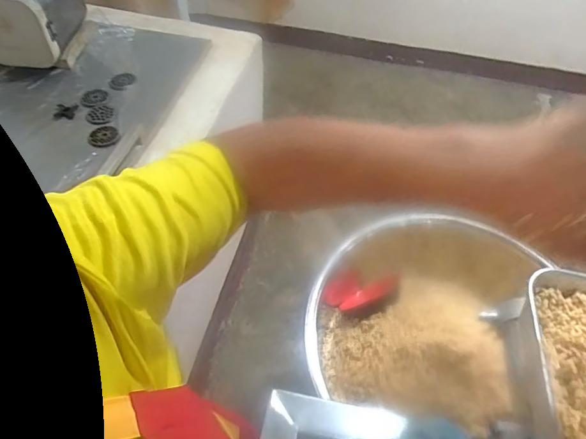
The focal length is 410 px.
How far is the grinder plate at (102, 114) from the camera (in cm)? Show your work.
Endpoints: (85, 118), (115, 112)
Actual size ≈ 7.4 cm
Size in pixels = √((115 − 85)² + (118 − 112)²) = 31 px
Distance = focal length × actual size ÷ size in pixels = 410 × 7.4 ÷ 31 = 97.9 cm
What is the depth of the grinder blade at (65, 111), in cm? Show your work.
Endpoints: (53, 113), (75, 114)
Actual size ≈ 5.4 cm
Size in pixels = √((75 − 53)² + (114 − 113)²) = 22 px
Distance = focal length × actual size ÷ size in pixels = 410 × 5.4 ÷ 22 = 100.6 cm
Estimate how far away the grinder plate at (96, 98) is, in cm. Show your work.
Endpoints: (79, 101), (108, 93)
Actual size ≈ 7.5 cm
Size in pixels = √((108 − 79)² + (101 − 93)²) = 30 px
Distance = focal length × actual size ÷ size in pixels = 410 × 7.5 ÷ 30 = 102.5 cm
